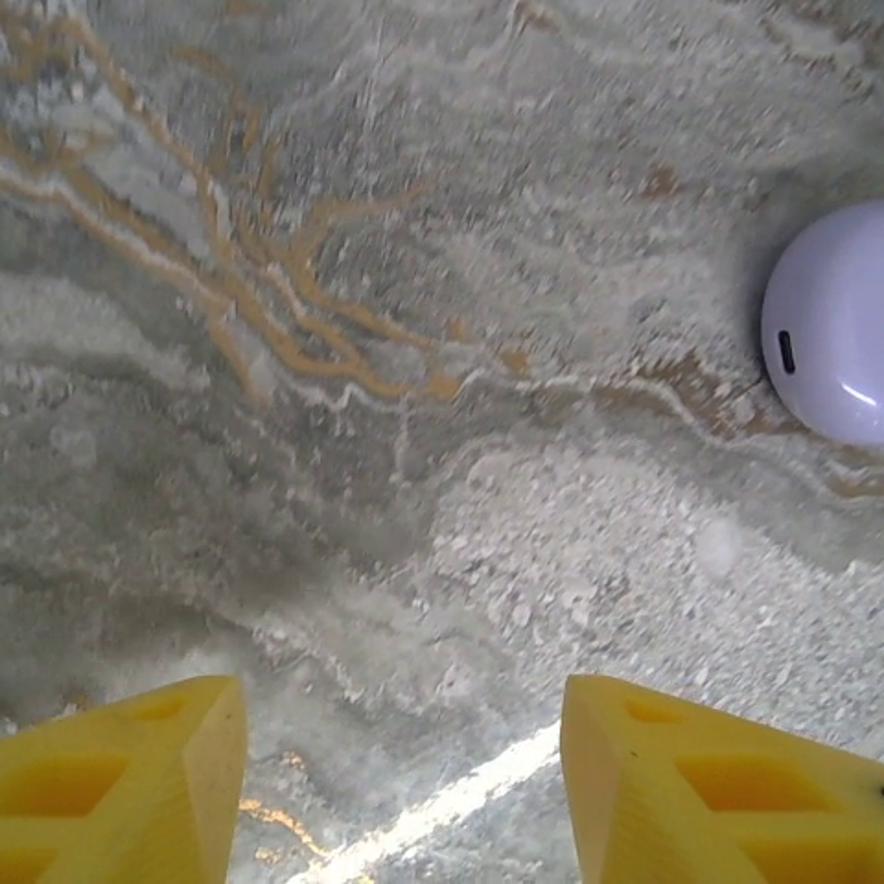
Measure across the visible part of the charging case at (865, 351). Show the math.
Physical span ≈ 4.8 cm
Edge pixels: (865, 201), (865, 444)
Span in the image = 444 - 201 = 243 px
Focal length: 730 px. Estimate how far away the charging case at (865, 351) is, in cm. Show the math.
Depth = focal length · physical span / span in the image = 730 · 4.8 / 243 = 14.4 cm
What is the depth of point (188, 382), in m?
0.112
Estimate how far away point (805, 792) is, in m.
0.064
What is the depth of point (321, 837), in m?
0.121
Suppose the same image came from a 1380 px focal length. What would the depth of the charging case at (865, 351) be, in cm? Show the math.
Depth = focal length · physical span / span in the image = 1380 · 4.8 / 243 = 27.3 cm
